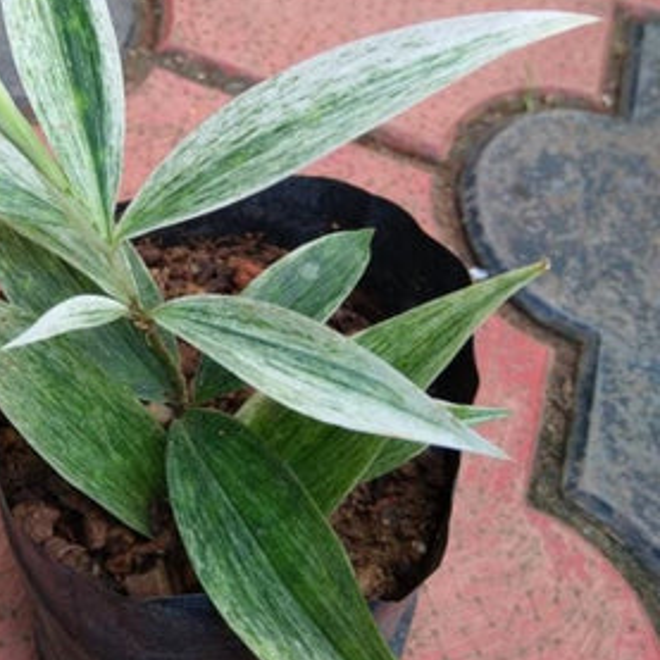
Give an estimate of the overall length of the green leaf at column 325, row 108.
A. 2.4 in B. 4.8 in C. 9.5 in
B
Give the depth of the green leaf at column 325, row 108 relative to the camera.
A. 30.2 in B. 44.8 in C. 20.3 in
C
